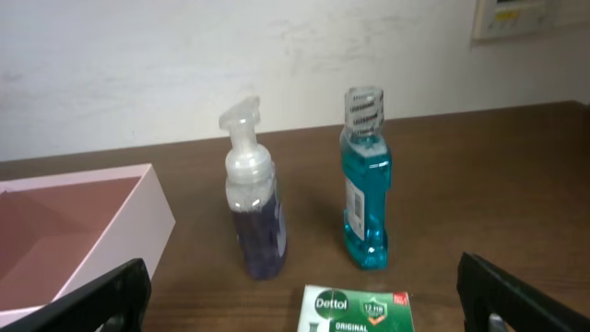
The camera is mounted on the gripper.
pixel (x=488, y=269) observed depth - 8 cm
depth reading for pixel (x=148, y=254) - 33 cm
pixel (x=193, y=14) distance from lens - 52 cm
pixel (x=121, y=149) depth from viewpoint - 65 cm
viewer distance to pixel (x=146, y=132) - 64 cm
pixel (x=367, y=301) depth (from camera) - 24 cm
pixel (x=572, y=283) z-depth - 26 cm
